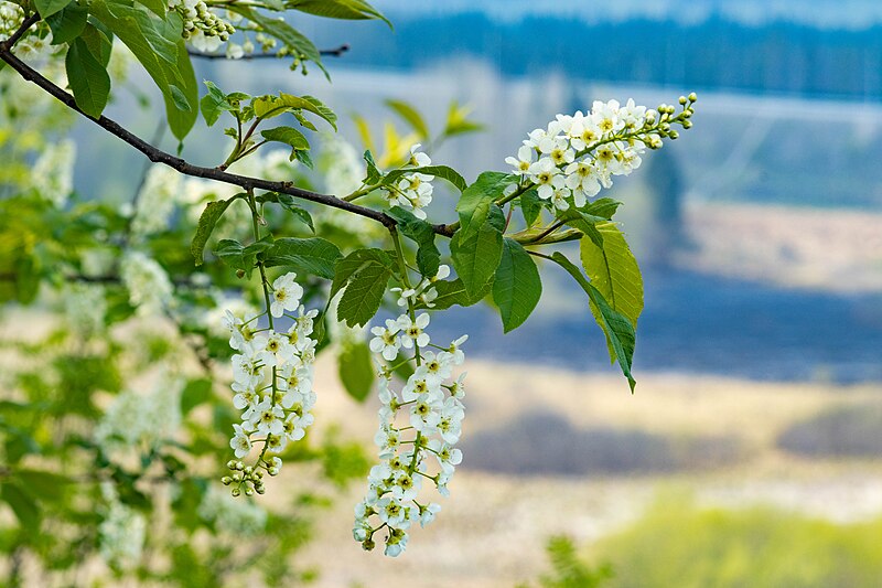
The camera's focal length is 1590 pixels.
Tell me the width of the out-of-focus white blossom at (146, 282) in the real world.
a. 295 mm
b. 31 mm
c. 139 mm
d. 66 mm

b. 31 mm

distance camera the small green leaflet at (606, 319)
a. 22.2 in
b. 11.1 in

a. 22.2 in

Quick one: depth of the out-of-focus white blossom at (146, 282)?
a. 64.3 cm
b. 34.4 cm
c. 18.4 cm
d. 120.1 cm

d. 120.1 cm

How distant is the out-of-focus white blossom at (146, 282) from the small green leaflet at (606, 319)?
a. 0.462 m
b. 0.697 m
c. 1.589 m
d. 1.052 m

b. 0.697 m

